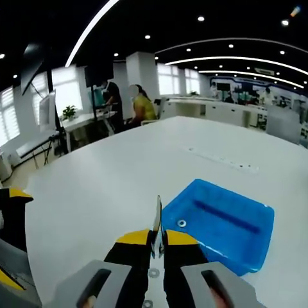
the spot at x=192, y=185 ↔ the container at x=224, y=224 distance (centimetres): 9.9
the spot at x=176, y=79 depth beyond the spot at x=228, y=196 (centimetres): 497.0
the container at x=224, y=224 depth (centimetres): 19.5
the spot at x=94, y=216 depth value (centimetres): 24.7
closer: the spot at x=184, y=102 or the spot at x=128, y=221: spot at x=128, y=221
